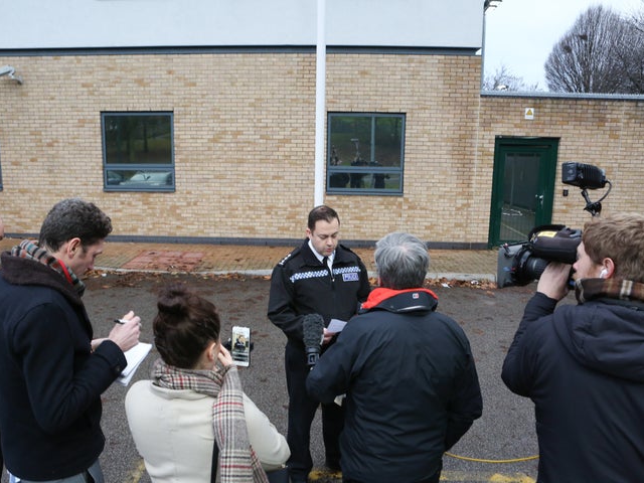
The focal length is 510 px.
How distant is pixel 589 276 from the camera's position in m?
1.84

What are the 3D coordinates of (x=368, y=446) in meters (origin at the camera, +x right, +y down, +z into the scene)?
(0.20, 0.87, 2.18)

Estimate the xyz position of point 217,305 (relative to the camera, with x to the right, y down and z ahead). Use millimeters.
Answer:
(-1507, 923, 7396)

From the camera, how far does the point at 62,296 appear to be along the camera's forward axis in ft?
6.26

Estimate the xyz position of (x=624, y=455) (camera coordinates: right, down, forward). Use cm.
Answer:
(98, 69, 169)

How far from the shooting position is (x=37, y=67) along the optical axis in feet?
36.2

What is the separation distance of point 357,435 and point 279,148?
361 inches

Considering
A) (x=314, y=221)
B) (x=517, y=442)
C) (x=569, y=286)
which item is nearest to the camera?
(x=569, y=286)

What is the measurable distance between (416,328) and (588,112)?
10623mm

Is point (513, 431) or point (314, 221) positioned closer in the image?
point (314, 221)

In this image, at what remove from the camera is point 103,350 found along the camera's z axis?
202 cm

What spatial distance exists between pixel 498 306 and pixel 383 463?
591 cm

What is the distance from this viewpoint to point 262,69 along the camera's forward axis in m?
10.7

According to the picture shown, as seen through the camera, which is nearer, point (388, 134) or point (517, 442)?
point (517, 442)

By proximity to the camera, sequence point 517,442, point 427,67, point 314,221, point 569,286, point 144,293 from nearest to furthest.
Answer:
point 569,286
point 314,221
point 517,442
point 144,293
point 427,67

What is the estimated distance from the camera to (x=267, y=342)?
5.93 meters

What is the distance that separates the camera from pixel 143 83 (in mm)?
10912

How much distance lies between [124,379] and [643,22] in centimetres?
2984

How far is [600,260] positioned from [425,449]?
1053mm

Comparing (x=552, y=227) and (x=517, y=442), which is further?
(x=517, y=442)

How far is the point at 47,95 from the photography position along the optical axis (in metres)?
11.1

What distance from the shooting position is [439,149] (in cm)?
1087

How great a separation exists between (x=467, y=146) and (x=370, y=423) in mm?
9528
